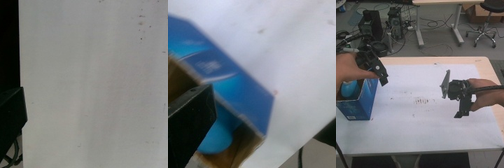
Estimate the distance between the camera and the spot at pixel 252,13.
Around 316 millimetres

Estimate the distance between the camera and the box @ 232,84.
Around 247 millimetres

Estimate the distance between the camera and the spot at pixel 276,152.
Around 388 millimetres

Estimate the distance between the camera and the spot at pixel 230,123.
Around 229 millimetres

